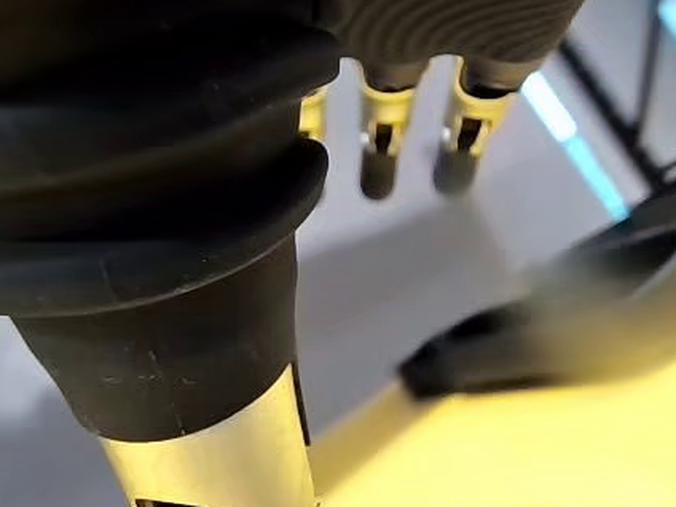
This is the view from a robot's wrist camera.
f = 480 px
Query: Looking at this photo, what's the depth of point <388, 110>? No need to be exact. Say it as you would aloud.
Result: Sixteen centimetres.
Query: Tell me how far into the scene point <300, 493> sits, measured from the camera. No need to be exact. Say it as you would aloud.
Result: Ten centimetres.
Query: If you measured straight from point <388, 110> to point <133, 131> with a ruler, what would you get? No need to be exact. Say it as you would aloud.
Result: Twelve centimetres.
Query: Need to know if point <133, 131> is further from the camera than point <542, 15>.
Result: No.
Query: Find which of point <670, 504> and point <420, 16> lies farther from the camera.
Result: Point <670, 504>.
Query: How far is point <273, 393> from me, looking through this camera? No need to be exact. Say it as you would aloud.
Result: Nine centimetres.
